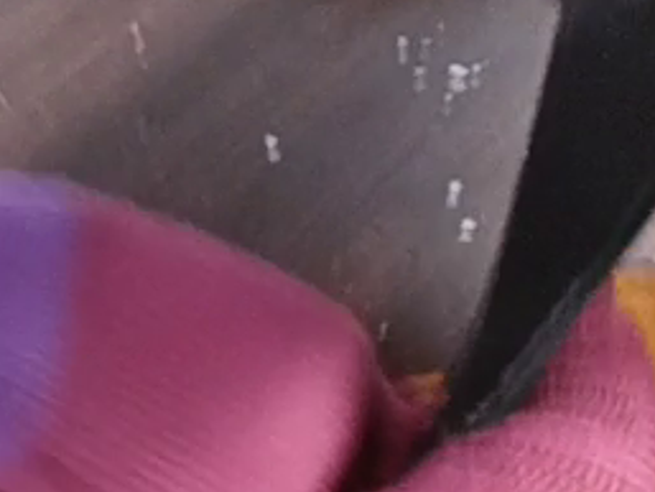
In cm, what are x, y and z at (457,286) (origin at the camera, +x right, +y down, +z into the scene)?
(2.9, 0.9, 19.1)

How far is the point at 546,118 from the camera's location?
112 mm

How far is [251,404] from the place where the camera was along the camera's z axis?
128mm

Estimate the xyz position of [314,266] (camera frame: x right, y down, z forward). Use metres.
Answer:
(-0.003, 0.004, 0.181)

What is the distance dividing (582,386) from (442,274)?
0.244 ft

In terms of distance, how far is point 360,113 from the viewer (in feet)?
0.704

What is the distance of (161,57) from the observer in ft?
0.669

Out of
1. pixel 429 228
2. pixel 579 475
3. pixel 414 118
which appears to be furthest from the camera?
pixel 414 118

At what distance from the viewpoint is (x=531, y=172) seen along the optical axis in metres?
0.114

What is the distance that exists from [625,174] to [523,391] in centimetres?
3.4

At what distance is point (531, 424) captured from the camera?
0.117 meters

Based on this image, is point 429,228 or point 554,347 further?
point 429,228

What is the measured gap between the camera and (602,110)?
0.109 metres

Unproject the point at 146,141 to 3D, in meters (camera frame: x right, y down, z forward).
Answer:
(-0.040, -0.024, 0.187)

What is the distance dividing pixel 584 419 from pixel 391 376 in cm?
5.9

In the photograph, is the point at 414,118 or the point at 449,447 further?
the point at 414,118

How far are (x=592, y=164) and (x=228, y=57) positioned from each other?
12.3 centimetres

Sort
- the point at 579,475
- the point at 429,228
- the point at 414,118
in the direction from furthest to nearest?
1. the point at 414,118
2. the point at 429,228
3. the point at 579,475

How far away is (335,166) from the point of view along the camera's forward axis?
20.0cm

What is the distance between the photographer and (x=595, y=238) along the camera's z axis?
0.110m

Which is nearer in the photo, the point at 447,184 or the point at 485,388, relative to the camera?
the point at 485,388

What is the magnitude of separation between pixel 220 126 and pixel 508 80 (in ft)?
0.308
